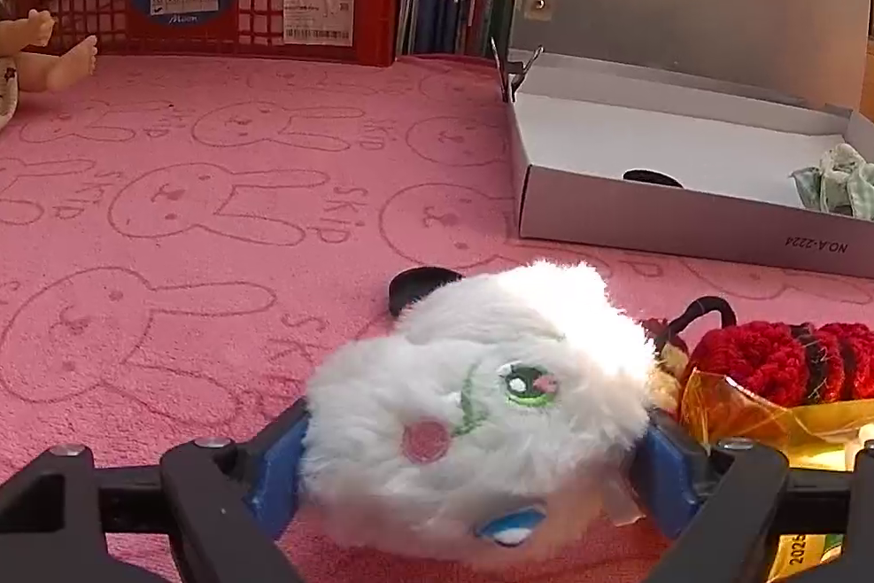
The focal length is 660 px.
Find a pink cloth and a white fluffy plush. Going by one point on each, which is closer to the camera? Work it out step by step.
Pink cloth: at (139, 268), depth ≈ 24.3 cm
White fluffy plush: at (478, 432), depth ≈ 12.1 cm
Comparison: 12.1 < 24.3
Answer: white fluffy plush
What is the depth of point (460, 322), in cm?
13.8
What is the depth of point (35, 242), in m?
0.248
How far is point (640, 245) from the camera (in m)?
0.299
